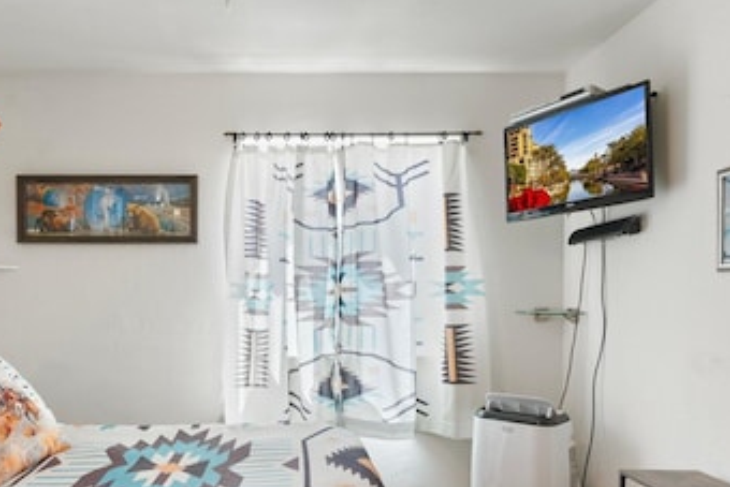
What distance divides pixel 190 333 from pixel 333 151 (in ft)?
4.38

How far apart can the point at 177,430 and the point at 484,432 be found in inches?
60.3

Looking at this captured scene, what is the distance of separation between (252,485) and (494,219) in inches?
88.5

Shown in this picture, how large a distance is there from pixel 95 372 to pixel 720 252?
2991 millimetres

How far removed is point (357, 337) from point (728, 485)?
1.70 meters

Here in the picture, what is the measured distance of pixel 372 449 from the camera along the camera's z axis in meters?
3.08

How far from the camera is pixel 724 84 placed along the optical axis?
7.64 feet

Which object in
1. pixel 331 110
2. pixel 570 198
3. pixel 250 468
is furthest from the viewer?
pixel 331 110

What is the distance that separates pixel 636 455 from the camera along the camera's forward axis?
2.61 metres

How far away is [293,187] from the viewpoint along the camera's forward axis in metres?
3.13

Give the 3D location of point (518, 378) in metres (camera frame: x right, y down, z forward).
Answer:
(0.85, 0.80, 3.23)

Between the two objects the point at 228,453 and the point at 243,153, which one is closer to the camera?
the point at 228,453

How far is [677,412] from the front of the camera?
7.89 feet

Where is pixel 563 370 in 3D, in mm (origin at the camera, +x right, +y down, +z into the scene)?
(1097, 747, 3249)

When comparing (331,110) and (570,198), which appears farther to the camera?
(331,110)

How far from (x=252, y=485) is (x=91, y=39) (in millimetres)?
2294

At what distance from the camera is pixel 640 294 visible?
8.83 feet

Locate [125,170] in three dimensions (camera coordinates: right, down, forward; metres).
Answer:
(-1.39, -0.41, 3.02)

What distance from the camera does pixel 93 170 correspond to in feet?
9.80

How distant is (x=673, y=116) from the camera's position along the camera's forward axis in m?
2.60

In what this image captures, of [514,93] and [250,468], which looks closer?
[250,468]

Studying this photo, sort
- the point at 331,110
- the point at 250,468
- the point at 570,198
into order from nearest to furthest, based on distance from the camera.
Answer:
the point at 250,468 < the point at 570,198 < the point at 331,110

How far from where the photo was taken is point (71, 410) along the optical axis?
281cm
